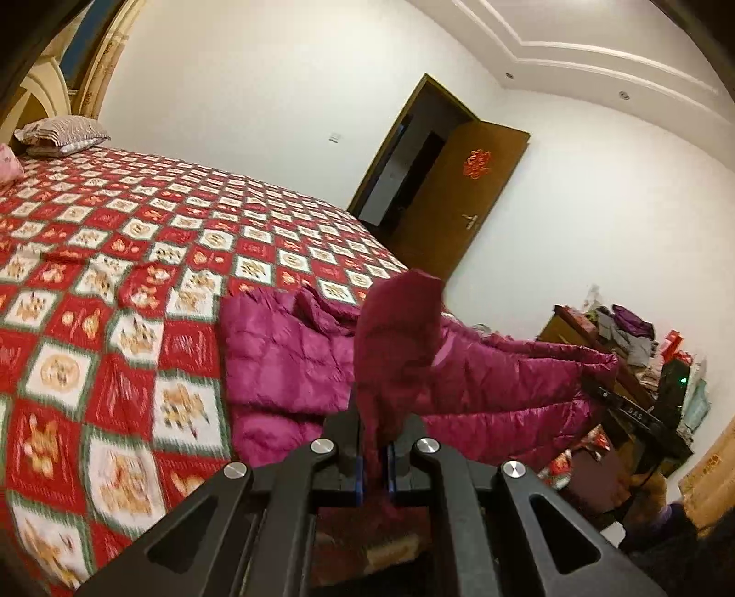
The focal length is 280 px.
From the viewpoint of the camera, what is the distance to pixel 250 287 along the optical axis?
0.485 meters

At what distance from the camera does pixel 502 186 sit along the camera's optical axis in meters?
1.963

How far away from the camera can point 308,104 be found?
162.1 centimetres

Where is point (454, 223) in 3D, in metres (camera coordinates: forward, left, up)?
(2.322, -0.747, 0.802)

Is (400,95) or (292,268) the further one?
(400,95)

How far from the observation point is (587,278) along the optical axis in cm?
135.3

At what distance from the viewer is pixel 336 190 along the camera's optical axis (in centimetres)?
218.7

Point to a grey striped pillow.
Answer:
[62,133]

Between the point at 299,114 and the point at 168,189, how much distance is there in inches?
57.48

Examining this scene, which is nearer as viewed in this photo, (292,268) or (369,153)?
(292,268)

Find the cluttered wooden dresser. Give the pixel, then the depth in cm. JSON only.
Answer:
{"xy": [592, 340], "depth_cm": 91.8}

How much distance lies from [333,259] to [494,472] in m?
0.772

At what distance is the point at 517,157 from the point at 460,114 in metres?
0.876

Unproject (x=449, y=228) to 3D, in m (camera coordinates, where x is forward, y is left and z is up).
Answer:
(2.363, -0.714, 0.765)

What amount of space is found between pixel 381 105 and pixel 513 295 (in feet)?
5.971

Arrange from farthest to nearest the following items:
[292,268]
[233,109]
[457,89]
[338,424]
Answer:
[457,89] > [233,109] > [292,268] > [338,424]

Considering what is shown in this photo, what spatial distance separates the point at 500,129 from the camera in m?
1.944

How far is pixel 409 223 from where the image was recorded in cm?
278.0

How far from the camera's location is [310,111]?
1.659 meters
